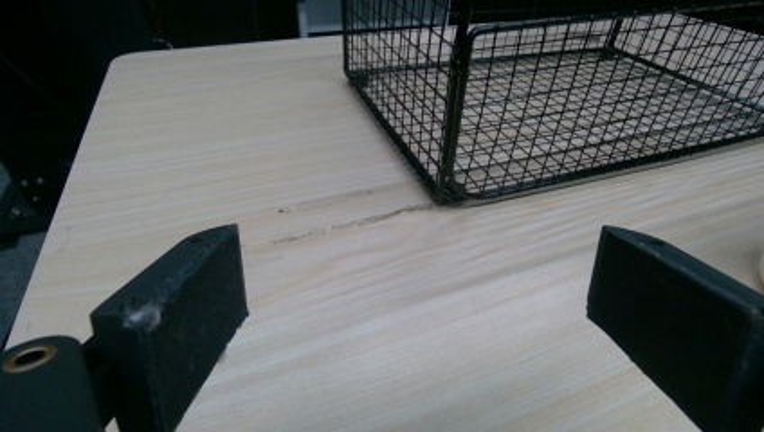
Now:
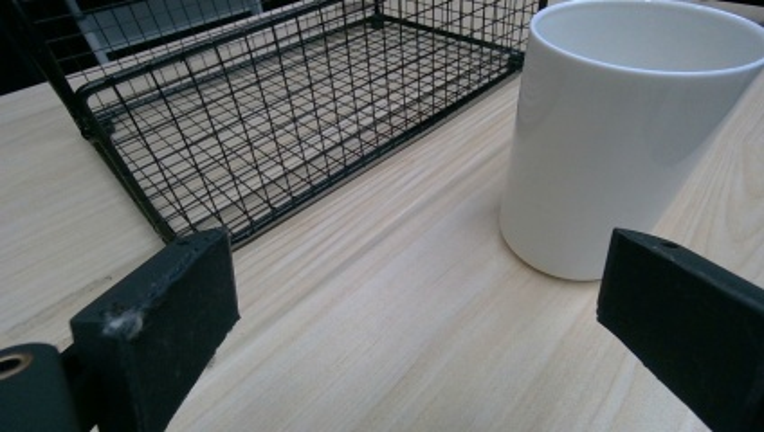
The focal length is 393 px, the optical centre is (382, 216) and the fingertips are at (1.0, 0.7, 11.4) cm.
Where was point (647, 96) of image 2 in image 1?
out of view
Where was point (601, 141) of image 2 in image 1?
out of view
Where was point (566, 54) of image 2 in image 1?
out of view
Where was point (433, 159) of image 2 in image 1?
[672, 189]
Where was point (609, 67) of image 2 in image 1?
out of view
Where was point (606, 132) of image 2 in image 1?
out of view
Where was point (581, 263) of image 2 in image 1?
out of view
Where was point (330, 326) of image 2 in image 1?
[568, 294]
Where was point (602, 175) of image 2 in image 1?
out of view
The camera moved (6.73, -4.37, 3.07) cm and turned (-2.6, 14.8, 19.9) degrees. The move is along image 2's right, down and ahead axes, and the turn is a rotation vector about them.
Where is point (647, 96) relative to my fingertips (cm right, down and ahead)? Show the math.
In image 1: out of view, so can't triangulate
Depth ≈ 11.3 cm
Right of the camera = (x - centre x) * depth / focal length = (647 - 382) * 11.3 / 393 = 7.6 cm
Down from the camera = (y - centre y) * depth / focal length = (96 - 216) * 11.3 / 393 = -3.5 cm
From the fingertips = (right, down, depth) - fingertips = (7.6, -3.5, 11.3) - (1.0, 0.7, 11.4) = (6.6, -4.2, -0.1) cm
If I closed now, would that point be between the fingertips? no
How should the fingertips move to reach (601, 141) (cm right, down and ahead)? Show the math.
In image 1: out of view, so can't triangulate
Depth ≈ 12.8 cm
Right of the camera = (x - centre x) * depth / focal length = (601 - 382) * 12.8 / 393 = 7.1 cm
Down from the camera = (y - centre y) * depth / focal length = (141 - 216) * 12.8 / 393 = -2.4 cm
From the fingertips = (right, down, depth) - fingertips = (7.1, -2.4, 12.8) - (1.0, 0.7, 11.4) = (6.1, -3.1, 1.4) cm
If I closed now, would that point be between the fingertips? no
